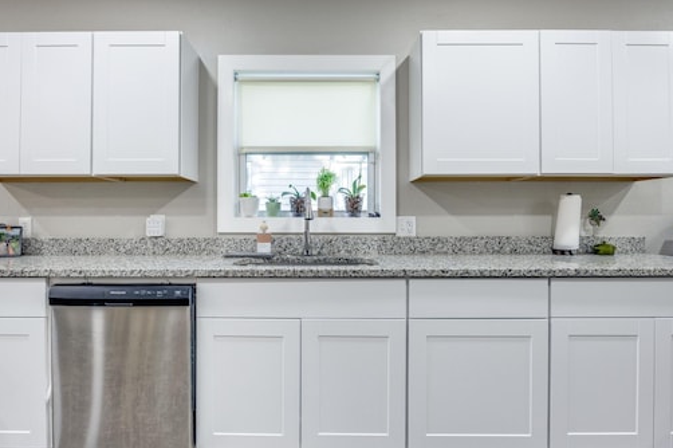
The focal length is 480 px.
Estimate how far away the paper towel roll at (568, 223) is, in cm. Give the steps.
Opposite edges: (570, 193), (565, 253)
True size ~ 31.4 cm
Size in the image = sqrt((570 - 565)**2 + (253 - 193)**2) = 60 px
Depth = focal length * true size / size in the image = 480 * 31.4 / 60 = 251.2 cm
